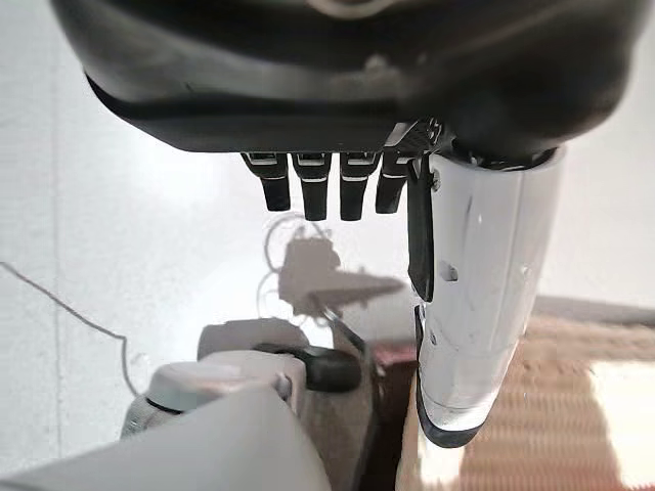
Prompt: Estimate the distance that separates pixel (360, 407) and pixel (576, 180). Answer in centimetres. Digits only.
Response: 54.1

Prompt: Pixel (350, 257): less than 20 cm from camera? True or false?
Response: false

Prompt: the depth at pixel (57, 302) in centimetres? Digits only.
Response: 48.0

